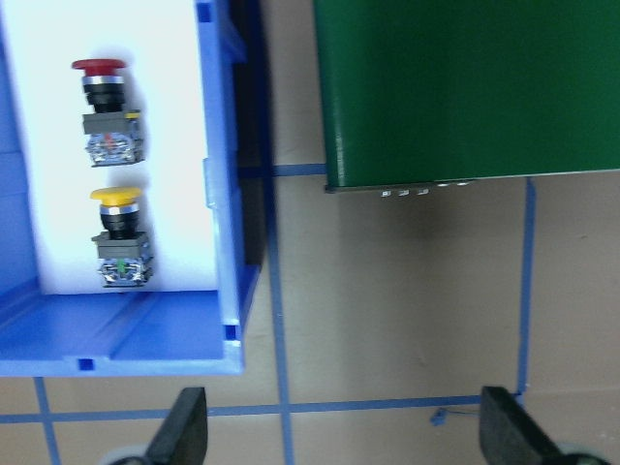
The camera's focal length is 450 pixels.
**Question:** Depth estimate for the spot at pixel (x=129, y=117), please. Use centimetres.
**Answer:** 34.2 centimetres.

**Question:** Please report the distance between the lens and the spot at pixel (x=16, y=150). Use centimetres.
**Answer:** Roughly 36.6 centimetres from the viewpoint.

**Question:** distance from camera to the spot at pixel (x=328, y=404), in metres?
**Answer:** 0.473 metres, roughly.

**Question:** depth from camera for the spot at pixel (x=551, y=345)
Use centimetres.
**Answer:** That's 46.0 centimetres.

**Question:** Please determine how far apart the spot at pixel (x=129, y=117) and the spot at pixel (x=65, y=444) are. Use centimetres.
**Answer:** 36.9 centimetres or so.

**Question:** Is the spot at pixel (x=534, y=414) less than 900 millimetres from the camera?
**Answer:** Yes

